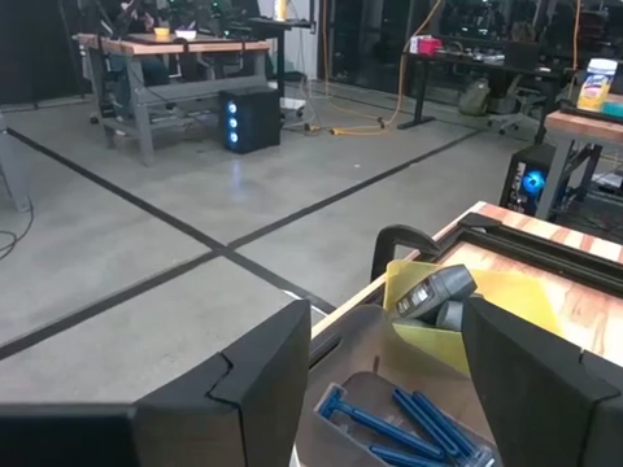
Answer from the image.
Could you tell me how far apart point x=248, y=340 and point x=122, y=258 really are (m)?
approx. 2.35 m
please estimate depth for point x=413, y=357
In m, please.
approx. 0.41 m
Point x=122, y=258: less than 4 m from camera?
yes
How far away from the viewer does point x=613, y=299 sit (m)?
approx. 0.56 m
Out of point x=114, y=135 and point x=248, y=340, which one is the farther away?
point x=114, y=135
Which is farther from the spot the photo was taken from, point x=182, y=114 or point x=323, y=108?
point x=323, y=108
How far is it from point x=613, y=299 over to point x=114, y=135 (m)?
approx. 4.21 m
